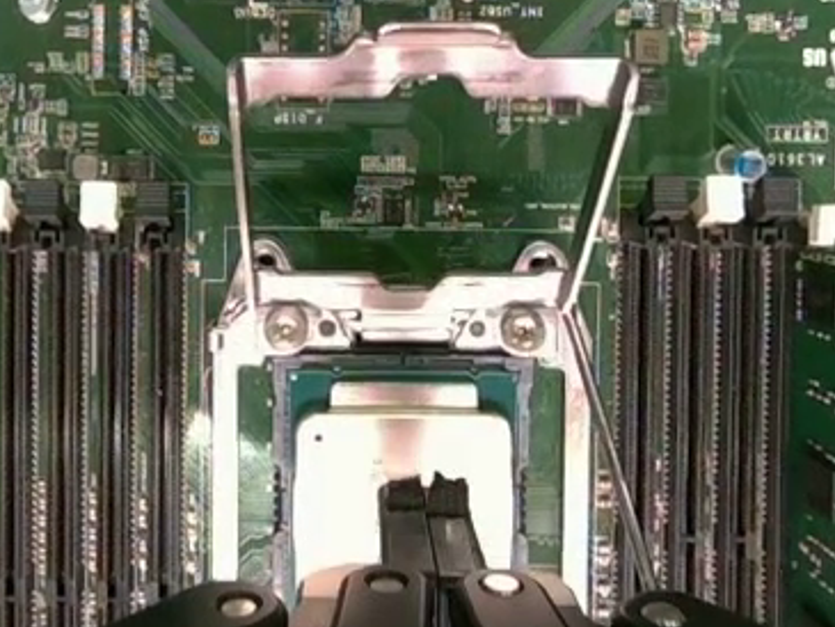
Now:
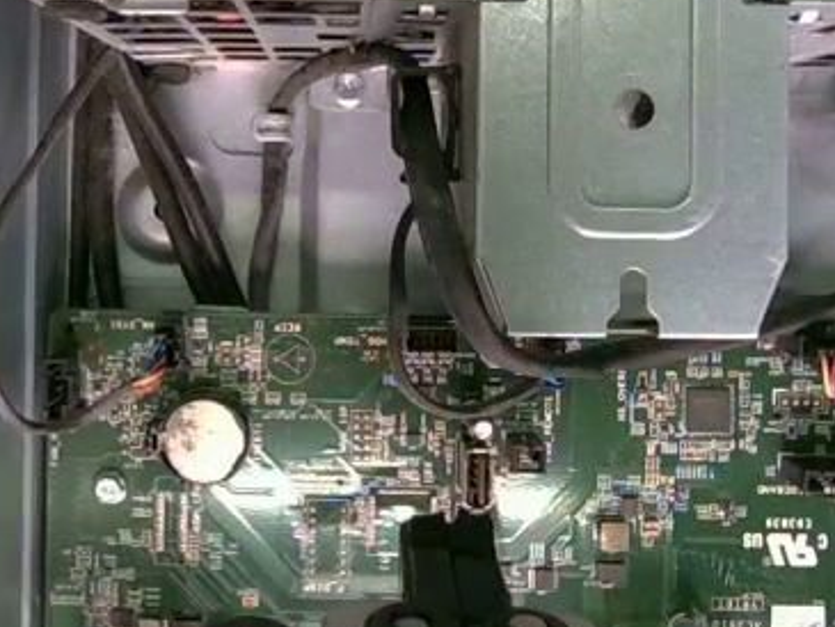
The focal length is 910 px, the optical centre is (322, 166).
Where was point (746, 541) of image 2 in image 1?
[807, 58]
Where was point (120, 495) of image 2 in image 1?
[49, 10]
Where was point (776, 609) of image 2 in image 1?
out of view
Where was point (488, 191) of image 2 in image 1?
out of view
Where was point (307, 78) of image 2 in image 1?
out of view
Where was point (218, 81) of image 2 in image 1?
out of view
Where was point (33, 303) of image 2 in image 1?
out of view
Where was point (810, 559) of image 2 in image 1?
out of view
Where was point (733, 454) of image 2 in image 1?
out of view
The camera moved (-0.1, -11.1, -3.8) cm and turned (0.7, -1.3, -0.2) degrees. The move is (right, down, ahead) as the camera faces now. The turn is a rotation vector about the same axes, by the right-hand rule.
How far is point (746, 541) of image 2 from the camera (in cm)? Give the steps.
Match in image 1: (807, 58)
Lens distortion: small
Without the rotation = (807, 58) rotated by (-0.7, 1.3, 0.2) degrees = (834, 70)
Parallax in y = 70 - 541 = -471 px
Pixels from centre = 70 - 166 = -96 px
Depth = (focal length · move down - pixels from centre · move ahead) / parallax = (910 · (-11.1) - (-96) · (-3.8)) / (-471) = (-10101 - 364.8) / (-471) = -10465.8 / (-471) = 22.2 cm
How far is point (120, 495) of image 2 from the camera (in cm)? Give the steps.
Match in image 1: (49, 10)
Lens distortion: small
Without the rotation = (49, 10) rotated by (-0.7, 1.3, 0.2) degrees = (72, 21)
Parallax in y = 21 - 495 = -474 px
Pixels from centre = 21 - 166 = -145 px
Depth = (focal length · move down - pixels from centre · move ahead) / parallax = (910 · (-11.1) - (-145) · (-3.8)) / (-474) = (-10101 - 551) / (-474) = -10652 / (-474) = 22.5 cm
